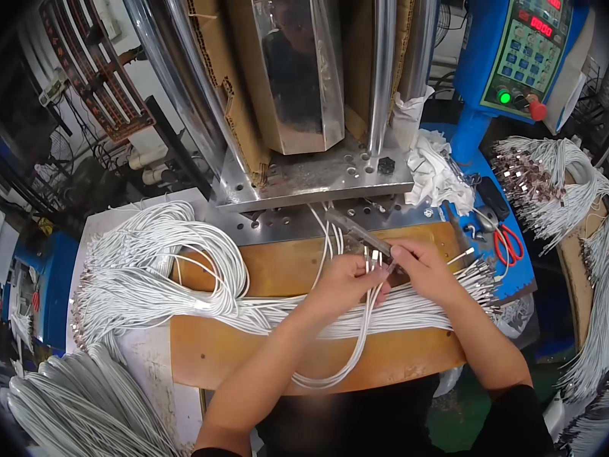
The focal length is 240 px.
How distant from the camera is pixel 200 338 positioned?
1.137ft

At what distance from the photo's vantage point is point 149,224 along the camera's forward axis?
45.4cm

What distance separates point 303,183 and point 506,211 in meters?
0.429

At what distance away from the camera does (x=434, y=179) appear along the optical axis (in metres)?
0.402

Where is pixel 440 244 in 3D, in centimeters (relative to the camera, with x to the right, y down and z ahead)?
(24.2, 2.9, 36.9)

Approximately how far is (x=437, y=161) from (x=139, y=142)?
1.318m

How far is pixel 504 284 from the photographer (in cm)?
29.7

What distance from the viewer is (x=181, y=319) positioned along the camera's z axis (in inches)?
14.38

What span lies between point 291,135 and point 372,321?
0.908 ft

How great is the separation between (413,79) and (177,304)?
1.673 feet

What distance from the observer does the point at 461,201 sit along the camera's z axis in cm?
38.1

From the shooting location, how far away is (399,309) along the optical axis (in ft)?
1.042

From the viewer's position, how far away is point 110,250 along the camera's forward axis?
449mm

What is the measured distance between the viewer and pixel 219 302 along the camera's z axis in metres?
0.328

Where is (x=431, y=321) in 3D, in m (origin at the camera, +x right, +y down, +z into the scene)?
(0.194, 0.143, 0.302)

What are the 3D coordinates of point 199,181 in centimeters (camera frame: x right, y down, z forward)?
(-21.2, -9.5, 43.1)
